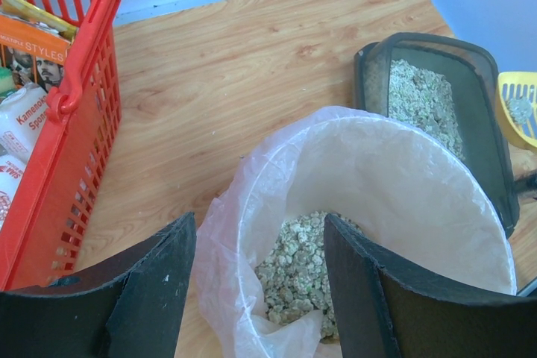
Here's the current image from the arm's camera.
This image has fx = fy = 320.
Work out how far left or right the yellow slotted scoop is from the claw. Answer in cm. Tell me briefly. 33.3 centimetres right or so.
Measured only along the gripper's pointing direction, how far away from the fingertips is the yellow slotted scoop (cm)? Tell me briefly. Approx. 25.0 centimetres.
